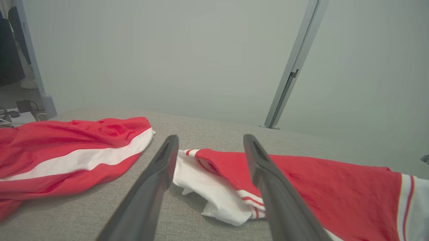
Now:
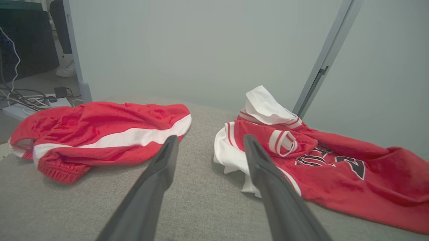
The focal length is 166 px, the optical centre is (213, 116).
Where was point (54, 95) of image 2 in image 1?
[16, 109]
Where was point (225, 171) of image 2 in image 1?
[183, 192]
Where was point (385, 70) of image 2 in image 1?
[353, 71]
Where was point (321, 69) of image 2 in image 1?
[291, 73]
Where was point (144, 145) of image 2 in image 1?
[90, 169]
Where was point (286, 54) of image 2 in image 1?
[258, 58]
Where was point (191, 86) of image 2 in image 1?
[163, 94]
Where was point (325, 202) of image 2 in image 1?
hidden
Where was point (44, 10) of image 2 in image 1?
[4, 18]
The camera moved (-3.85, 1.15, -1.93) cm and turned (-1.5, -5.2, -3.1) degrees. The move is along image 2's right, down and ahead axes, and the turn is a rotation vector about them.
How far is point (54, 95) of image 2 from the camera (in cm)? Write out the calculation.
Match in image 1: (16, 109)
Lens distortion: too large to triangulate
Depth by eye ~ 95.2 cm
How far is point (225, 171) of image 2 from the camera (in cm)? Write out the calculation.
Match in image 1: (183, 192)
Lens distortion: small
With the camera's turn undone = (183, 192) rotated by (1.5, 5.2, 3.1) degrees = (195, 185)
Parallax in x = 195 - 225 = -30 px
Pixels from centre = 195 - 213 = -18 px
Depth = (focal length * move right - pixels from centre * move ahead) / parallax = (166 * (-3.85) - (-18) * (-1.93)) / (-30) = (-639.1 - 34.74) / (-30) = -673.84 / (-30) = 22.5 cm
